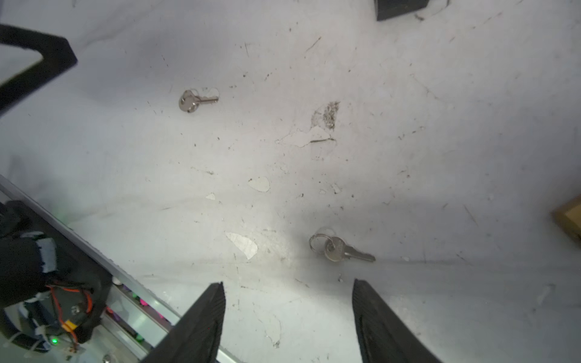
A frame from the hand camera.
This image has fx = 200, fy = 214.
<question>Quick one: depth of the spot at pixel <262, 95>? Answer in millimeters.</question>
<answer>Approximately 160 millimeters.</answer>
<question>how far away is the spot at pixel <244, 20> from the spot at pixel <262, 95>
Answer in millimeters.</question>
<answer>Around 63 millimeters.</answer>
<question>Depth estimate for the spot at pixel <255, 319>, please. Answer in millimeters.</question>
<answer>Estimated at 154 millimeters.</answer>
